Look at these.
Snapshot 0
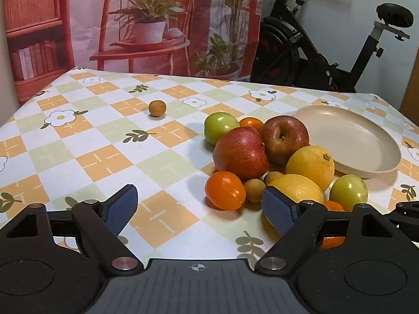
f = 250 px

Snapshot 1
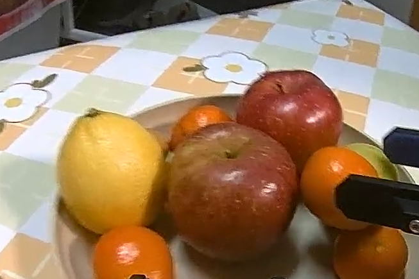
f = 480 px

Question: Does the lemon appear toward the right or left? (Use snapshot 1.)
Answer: left

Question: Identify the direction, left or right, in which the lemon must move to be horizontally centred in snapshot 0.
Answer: left

